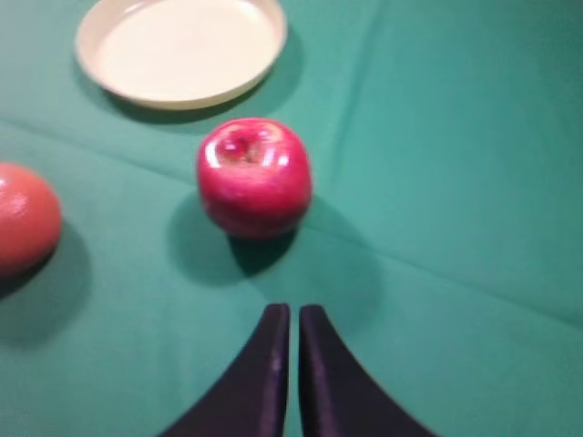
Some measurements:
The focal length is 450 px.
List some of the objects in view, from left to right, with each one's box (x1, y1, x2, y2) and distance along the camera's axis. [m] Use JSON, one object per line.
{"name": "red apple", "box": [0, 163, 62, 277], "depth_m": 0.284}
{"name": "white plate", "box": [76, 0, 287, 109], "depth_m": 0.424}
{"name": "red apple", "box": [196, 117, 312, 239], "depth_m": 0.264}

